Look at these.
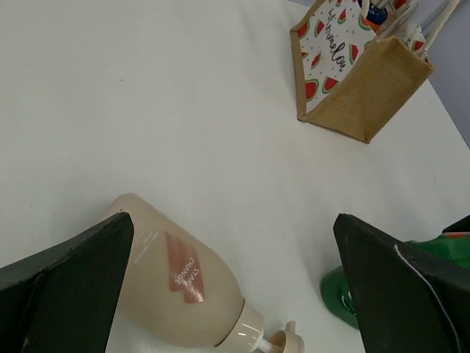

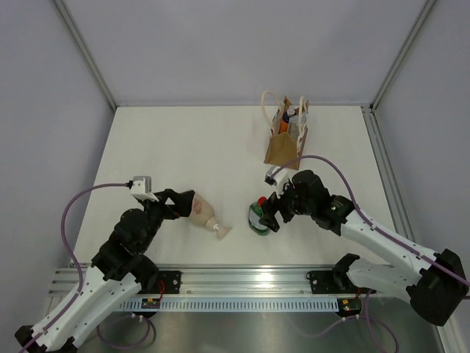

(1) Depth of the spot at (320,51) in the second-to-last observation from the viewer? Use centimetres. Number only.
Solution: 55.4
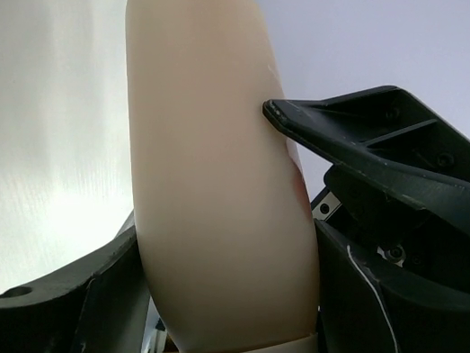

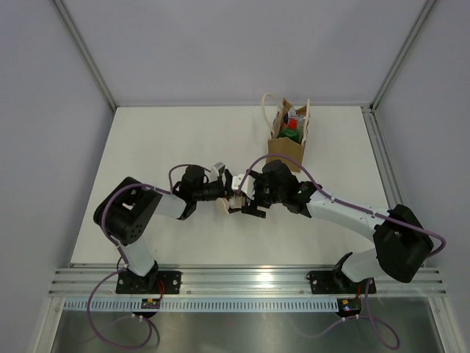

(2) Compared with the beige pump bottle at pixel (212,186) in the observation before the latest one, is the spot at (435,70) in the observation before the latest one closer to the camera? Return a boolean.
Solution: False
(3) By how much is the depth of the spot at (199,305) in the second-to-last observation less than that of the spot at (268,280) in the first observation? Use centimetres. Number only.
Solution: 27.9
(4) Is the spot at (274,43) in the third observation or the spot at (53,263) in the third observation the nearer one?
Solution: spot at (53,263) in the third observation
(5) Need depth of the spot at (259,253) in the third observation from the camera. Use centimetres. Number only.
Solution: 10.1
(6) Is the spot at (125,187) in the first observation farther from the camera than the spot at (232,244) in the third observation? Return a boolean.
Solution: True
